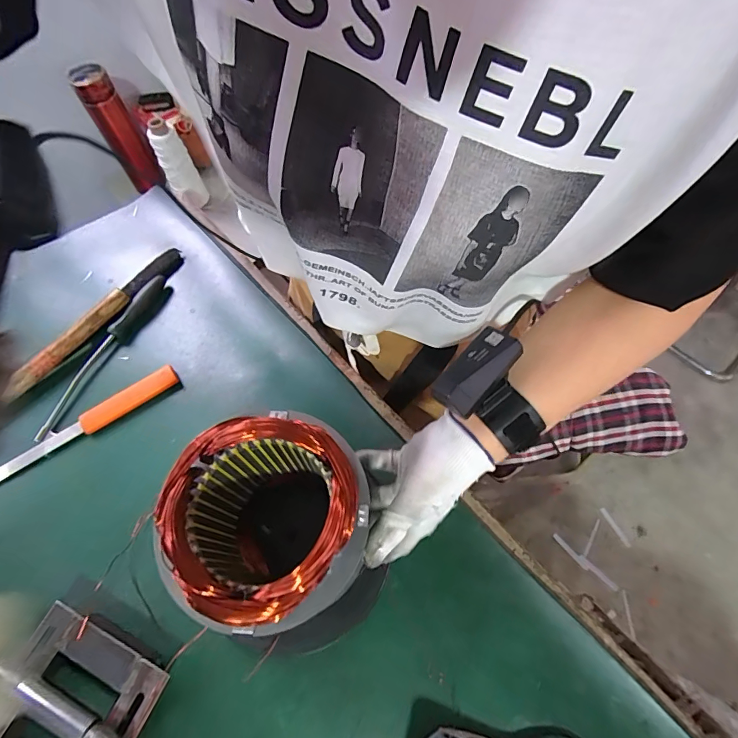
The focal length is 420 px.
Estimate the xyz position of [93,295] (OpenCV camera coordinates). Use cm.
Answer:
(-40.8, -11.0, 61.8)

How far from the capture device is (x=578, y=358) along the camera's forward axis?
0.30 meters

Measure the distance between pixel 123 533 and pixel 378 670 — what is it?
12.07 inches

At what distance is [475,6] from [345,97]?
0.06 m

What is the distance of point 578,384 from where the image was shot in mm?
306

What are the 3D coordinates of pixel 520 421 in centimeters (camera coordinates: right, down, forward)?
(11.2, 3.9, 30.8)

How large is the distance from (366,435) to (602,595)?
1011mm

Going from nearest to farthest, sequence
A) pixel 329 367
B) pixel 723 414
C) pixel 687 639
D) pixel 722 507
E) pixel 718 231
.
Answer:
pixel 718 231 → pixel 329 367 → pixel 687 639 → pixel 722 507 → pixel 723 414

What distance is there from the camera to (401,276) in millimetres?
242

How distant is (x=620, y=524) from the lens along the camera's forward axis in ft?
3.90

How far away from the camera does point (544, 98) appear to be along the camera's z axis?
0.547 feet

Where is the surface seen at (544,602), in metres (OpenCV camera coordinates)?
(0.169, 0.225, 0.402)

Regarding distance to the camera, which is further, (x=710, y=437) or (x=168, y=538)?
(x=710, y=437)

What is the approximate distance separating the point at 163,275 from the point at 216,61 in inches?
18.38

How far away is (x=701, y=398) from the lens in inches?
53.05

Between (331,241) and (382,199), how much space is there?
0.153 ft

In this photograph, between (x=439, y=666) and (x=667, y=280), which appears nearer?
(x=667, y=280)

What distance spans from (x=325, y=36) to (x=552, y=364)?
0.806 ft

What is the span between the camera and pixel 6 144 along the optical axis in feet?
0.74

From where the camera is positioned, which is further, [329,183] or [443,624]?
[443,624]

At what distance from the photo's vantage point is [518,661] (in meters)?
0.38

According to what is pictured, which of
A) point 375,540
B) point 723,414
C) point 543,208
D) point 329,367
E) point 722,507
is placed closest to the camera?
point 543,208

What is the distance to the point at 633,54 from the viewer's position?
15.0cm
